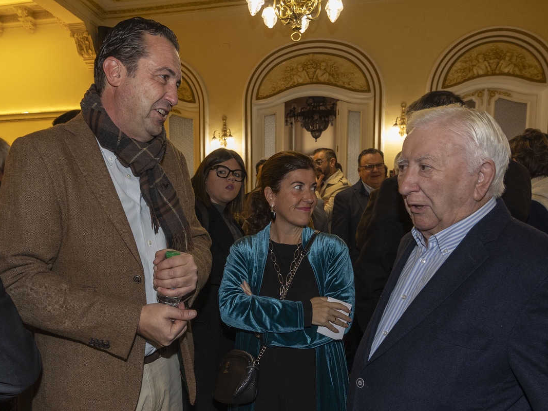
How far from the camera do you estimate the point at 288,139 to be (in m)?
8.78

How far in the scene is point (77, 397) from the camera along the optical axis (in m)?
1.20

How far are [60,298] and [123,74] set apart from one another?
29.0 inches

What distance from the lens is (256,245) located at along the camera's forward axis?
7.11 feet

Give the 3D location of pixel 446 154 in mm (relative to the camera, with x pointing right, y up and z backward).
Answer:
(509, 151, -1263)

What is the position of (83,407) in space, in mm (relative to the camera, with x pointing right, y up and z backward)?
(-551, -582, -1200)

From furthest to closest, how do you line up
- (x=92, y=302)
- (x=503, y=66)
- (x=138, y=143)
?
(x=503, y=66) → (x=138, y=143) → (x=92, y=302)

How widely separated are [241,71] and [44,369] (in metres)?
7.96

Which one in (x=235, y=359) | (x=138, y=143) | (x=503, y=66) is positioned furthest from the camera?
(x=503, y=66)

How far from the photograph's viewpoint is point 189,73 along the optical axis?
8.58m

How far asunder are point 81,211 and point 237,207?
1872mm

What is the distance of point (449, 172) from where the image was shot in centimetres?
126

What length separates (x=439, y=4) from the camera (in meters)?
7.69

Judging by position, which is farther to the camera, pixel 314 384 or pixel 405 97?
pixel 405 97

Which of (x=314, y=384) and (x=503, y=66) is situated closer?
(x=314, y=384)

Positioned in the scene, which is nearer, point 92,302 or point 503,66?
point 92,302

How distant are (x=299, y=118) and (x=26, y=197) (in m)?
7.83

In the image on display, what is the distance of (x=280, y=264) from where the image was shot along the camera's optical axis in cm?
213

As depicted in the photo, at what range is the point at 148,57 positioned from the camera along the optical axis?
138 cm

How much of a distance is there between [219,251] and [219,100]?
6.45m

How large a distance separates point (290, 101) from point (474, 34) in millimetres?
3503

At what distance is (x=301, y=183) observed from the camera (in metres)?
2.27

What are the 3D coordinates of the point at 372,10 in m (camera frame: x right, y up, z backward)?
(1.84, 3.67, -7.98)
